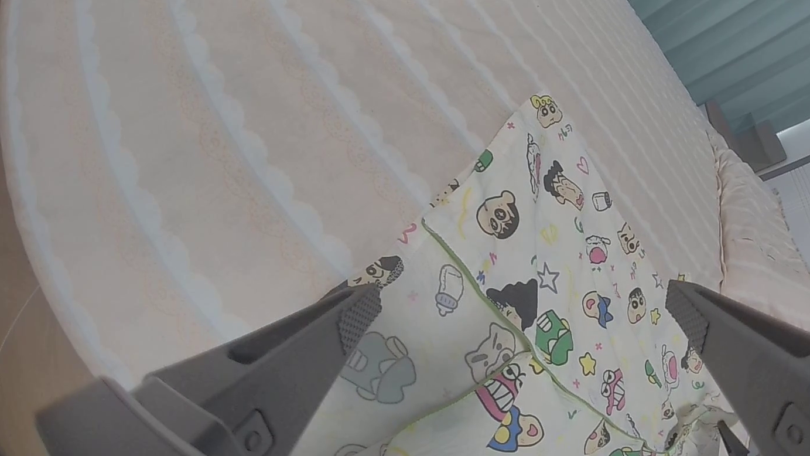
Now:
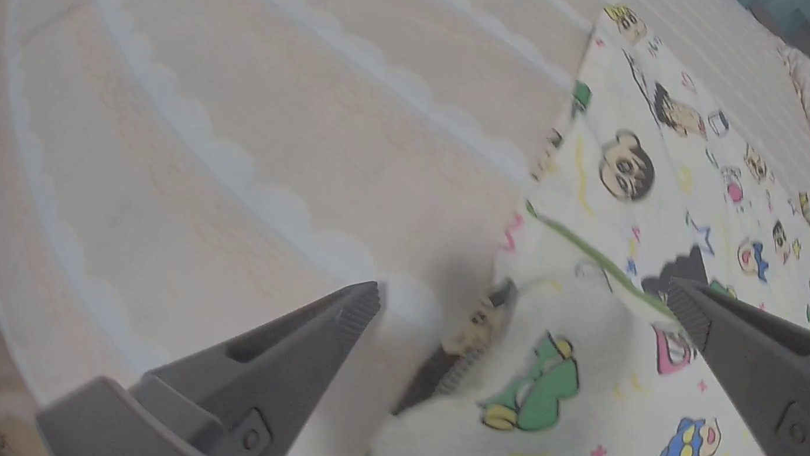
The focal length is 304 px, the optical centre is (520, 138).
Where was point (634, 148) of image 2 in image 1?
[510, 204]
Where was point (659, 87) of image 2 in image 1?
[556, 164]
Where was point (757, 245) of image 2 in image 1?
[604, 299]
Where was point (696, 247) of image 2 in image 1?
[533, 281]
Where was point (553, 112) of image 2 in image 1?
[460, 166]
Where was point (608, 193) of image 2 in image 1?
[479, 227]
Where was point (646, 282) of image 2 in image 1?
[490, 291]
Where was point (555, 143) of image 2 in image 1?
[453, 187]
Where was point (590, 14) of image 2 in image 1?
[519, 99]
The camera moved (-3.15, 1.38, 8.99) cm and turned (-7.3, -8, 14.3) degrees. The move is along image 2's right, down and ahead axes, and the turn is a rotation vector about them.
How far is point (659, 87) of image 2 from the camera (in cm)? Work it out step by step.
Same point in image 1: (556, 164)
Lens distortion: too large to triangulate
Depth by eye ≈ 24.1 cm
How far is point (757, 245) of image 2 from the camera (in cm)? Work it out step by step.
Same point in image 1: (604, 299)
Lens distortion: too large to triangulate
Depth by eye ≈ 21.4 cm
